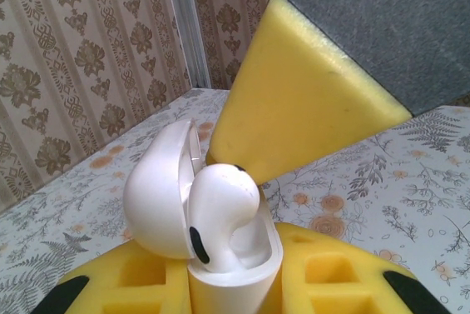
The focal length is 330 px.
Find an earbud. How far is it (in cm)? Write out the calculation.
Pixel: (224, 197)
Endpoints: (208, 270), (231, 165)
Size in the image = √((231 - 208)² + (270 - 165)²) = 107 px
Physical size ≈ 2.1 cm
Distance from the camera = focal length × physical size / size in the image = 330 × 2.1 / 107 = 6.5 cm
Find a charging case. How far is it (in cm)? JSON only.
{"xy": [159, 182], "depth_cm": 6.1}
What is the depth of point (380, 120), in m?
0.058
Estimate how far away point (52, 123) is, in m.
0.583
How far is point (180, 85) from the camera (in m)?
0.861
